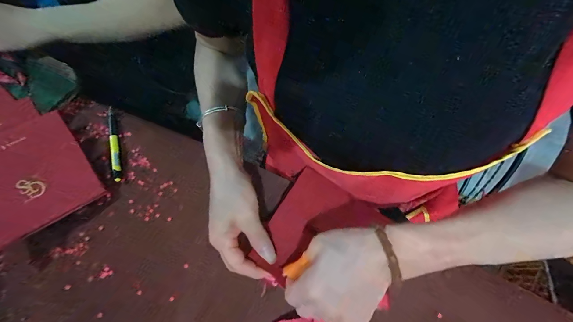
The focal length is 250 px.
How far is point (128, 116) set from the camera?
38.7cm

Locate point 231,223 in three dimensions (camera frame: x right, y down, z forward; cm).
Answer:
(-5.5, 6.3, 24.9)

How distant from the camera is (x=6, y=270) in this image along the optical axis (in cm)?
31.3

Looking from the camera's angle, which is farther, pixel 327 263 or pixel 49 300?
pixel 49 300

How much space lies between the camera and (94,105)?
0.432m

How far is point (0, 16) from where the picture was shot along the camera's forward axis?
1.219ft

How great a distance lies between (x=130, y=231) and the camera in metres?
0.329

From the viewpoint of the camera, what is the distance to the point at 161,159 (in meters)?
0.368

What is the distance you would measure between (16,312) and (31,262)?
0.056 meters

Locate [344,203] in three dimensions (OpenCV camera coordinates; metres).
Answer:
(0.070, 0.051, 0.298)

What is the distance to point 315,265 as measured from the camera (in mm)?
218

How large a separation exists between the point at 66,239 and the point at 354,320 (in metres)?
0.365

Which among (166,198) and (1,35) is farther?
(1,35)

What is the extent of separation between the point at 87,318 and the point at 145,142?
23.0 centimetres

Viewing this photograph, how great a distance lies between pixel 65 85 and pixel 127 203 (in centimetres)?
28.5

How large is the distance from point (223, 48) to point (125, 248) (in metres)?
0.284

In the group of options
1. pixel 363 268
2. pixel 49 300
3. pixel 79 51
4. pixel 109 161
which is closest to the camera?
pixel 363 268

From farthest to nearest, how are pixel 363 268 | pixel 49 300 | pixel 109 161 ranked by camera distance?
pixel 109 161 > pixel 49 300 > pixel 363 268

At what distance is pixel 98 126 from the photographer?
0.390 meters

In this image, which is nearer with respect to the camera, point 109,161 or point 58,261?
point 58,261

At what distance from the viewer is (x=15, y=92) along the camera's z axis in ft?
1.272

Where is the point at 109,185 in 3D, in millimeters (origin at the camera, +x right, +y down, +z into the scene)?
(-249, 34, 350)

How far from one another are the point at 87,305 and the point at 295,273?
0.869 ft
